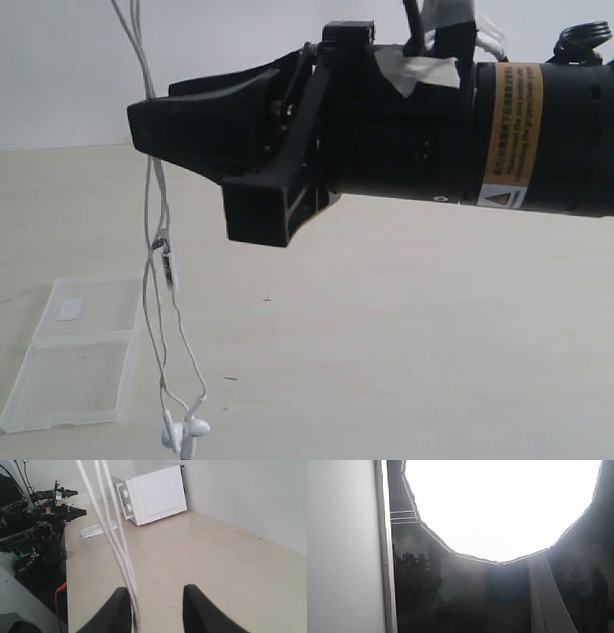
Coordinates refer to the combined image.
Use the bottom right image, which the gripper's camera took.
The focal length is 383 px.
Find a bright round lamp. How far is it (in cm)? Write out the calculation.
Location: (503, 483)
Endpoints: (407, 487), (594, 487)
Size in the image = 594 - 407 = 187 px
Physical size: about 86.2 cm
Distance from the camera = focal length * physical size / size in the image = 383 * 86.2 / 187 = 176.5 cm
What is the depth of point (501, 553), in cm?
181.8
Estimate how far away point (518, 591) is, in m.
2.582
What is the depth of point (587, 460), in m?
1.671
